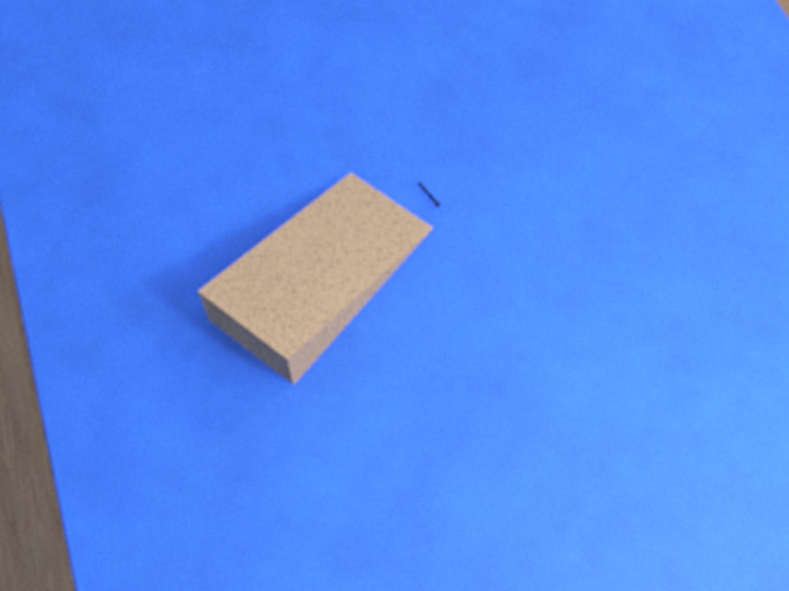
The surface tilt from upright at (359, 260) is 74°.
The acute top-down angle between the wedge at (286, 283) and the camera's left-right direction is 52°.
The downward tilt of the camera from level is 64°.
